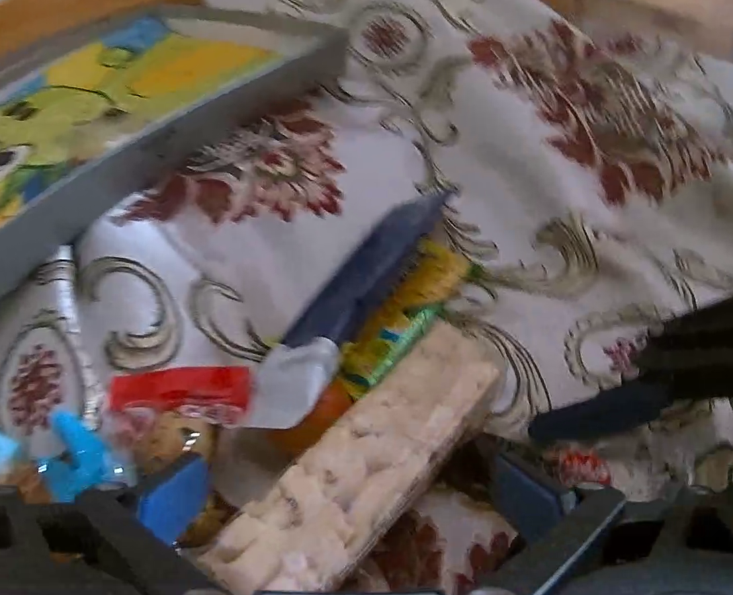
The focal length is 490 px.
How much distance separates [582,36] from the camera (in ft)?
0.950

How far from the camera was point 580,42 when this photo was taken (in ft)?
0.947

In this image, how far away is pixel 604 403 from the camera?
0.167m

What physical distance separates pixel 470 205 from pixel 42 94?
368 millimetres

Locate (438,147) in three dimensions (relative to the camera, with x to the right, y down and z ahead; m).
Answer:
(0.050, -0.106, 0.332)

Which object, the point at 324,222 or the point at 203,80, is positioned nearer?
the point at 324,222

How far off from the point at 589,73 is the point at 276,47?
25.0 centimetres

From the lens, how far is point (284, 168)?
269 millimetres

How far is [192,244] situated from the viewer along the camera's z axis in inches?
9.27

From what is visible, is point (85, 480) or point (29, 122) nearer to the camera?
point (85, 480)

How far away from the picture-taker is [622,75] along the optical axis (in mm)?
273

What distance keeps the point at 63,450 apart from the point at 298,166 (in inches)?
7.61

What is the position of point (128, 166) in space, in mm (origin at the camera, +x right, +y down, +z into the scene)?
(-122, -70, 228)

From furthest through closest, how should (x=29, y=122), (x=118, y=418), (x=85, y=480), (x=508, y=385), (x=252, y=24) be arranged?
(x=252, y=24)
(x=29, y=122)
(x=508, y=385)
(x=118, y=418)
(x=85, y=480)

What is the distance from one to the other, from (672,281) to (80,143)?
1.139 feet

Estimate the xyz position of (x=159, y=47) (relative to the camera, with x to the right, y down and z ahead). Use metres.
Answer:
(-0.195, -0.246, 0.399)

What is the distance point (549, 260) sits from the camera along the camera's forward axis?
261 mm

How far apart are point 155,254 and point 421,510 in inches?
6.59

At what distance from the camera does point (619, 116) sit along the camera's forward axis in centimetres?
28.2

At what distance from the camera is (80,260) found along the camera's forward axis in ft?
0.713

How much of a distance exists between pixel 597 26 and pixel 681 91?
0.176 metres

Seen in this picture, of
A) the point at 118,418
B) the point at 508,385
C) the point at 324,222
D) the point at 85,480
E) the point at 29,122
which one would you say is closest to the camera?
the point at 85,480

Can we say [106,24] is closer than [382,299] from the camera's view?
No
